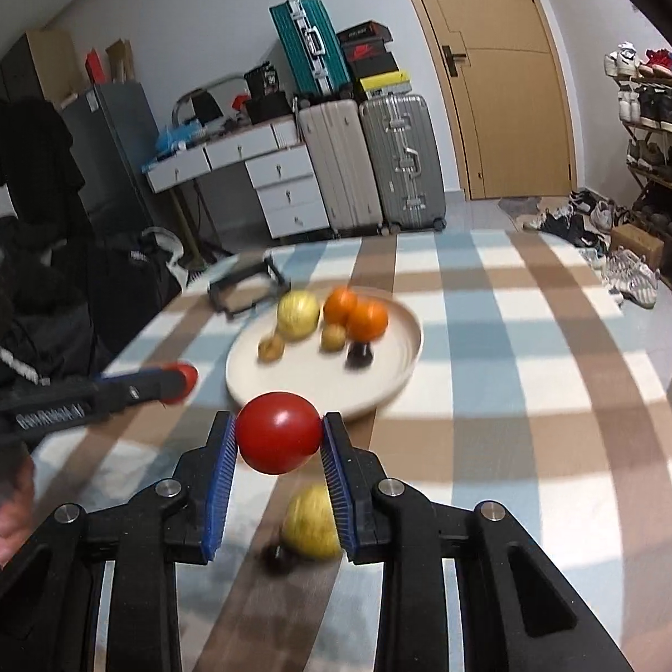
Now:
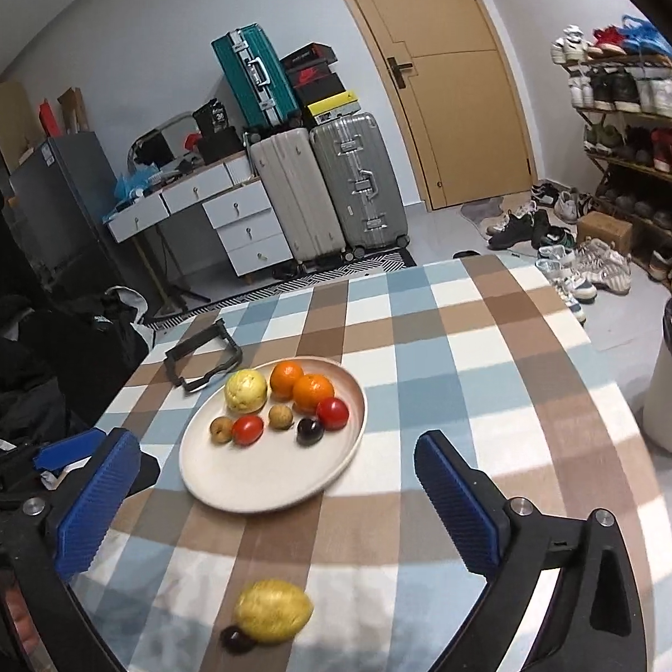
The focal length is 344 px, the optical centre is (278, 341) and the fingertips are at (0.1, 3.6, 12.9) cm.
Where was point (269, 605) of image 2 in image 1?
[327, 510]
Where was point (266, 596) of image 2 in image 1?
[324, 501]
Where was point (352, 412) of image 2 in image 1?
[405, 341]
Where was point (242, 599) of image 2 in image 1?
[296, 505]
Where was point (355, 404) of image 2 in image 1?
[409, 334]
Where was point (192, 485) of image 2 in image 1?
[239, 396]
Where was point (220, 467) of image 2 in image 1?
[269, 382]
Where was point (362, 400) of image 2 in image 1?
[418, 331]
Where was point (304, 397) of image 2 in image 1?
[359, 323]
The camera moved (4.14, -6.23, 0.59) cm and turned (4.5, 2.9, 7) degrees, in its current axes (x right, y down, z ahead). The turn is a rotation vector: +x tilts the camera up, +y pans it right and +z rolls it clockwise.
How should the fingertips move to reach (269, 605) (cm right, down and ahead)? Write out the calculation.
Same point in image 1: (327, 510)
Lens distortion: too large to triangulate
Depth ~ 17.8 cm
Right of the camera ~ -0.6 cm
Down from the camera ~ 17.5 cm
Offset = (right, down, depth) - fingertips = (-0.6, 17.5, 17.8) - (0.1, 3.6, 12.9) = (-0.7, 13.9, 4.9) cm
Between the fingers? no
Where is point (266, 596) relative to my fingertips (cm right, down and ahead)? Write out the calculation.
Same point in image 1: (324, 501)
Lens distortion: too large to triangulate
Depth ~ 18.4 cm
Right of the camera ~ -0.8 cm
Down from the camera ~ 17.2 cm
Offset = (right, down, depth) - fingertips = (-0.8, 17.2, 18.4) - (0.1, 3.6, 12.9) = (-0.9, 13.6, 5.5) cm
Between the fingers? no
